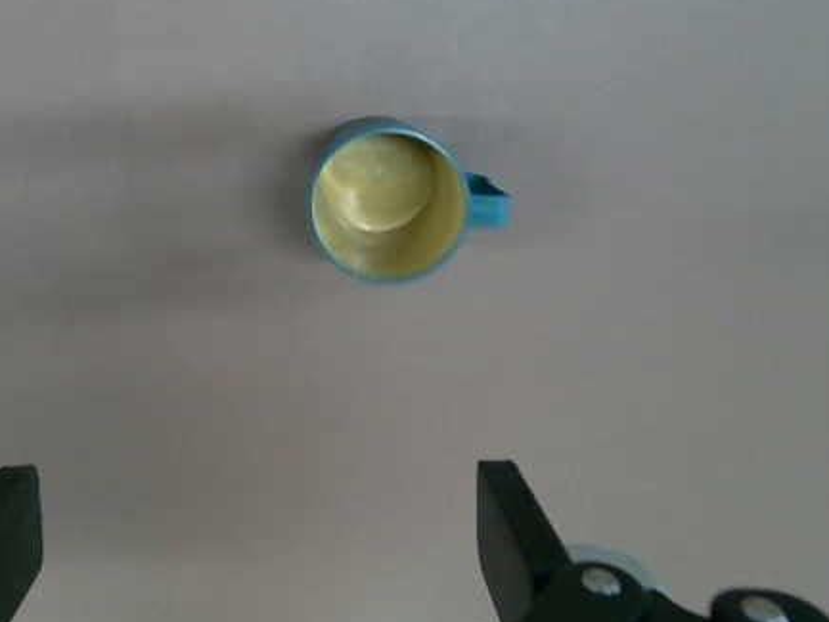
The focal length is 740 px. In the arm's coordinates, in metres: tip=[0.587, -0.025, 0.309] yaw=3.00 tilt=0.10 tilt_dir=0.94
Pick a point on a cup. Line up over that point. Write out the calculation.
Cup: pixel (395, 203)
Spot straight below the gripper: (307, 212)
Error right in the picture ≈ 0.053 m
Error up in the picture ≈ 0.001 m
Picture right, in the arm's axes = (cos(yaw), sin(yaw)) = (cos(3.00), sin(3.00)) = (-0.990, 0.141)
Picture up, in the arm's axes = (-sin(yaw), cos(yaw)) = (-0.141, -0.990)
Move = error right × picture right + error up × picture up = 0.053 × (-0.990, 0.141) + 0.001 × (-0.141, -0.990) = (-0.053, 0.006) m
Target = tip + move = (0.587, -0.025) + (-0.053, 0.006) = (0.534, -0.019) m
Length of the move = √((-0.053)² + 0.006²) = 0.053 m
Lined up to begin with (within 0.02 m)? 0.053 ≥ 0.02, so no
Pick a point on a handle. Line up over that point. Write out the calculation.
Handle: pixel (489, 201)
Spot straight below the gripper: (307, 212)
Error right in the picture ≈ 0.097 m
Error up in the picture ≈ 0.015 m
Picture right, in the arm's axes = (cos(yaw), sin(yaw)) = (cos(3.00), sin(3.00)) = (-0.990, 0.141)
Picture up, in the arm's axes = (-sin(yaw), cos(yaw)) = (-0.141, -0.990)
Move = error right × picture right + error up × picture up = 0.097 × (-0.990, 0.141) + 0.015 × (-0.141, -0.990) = (-0.098, -0.001) m
Target = tip + move = (0.587, -0.025) + (-0.098, -0.001) = (0.489, -0.026) m
Length of the move = √((-0.098)² + (-0.001)²) = 0.098 m
Lined up to begin with (within 0.02 m)? 0.098 ≥ 0.02, so no
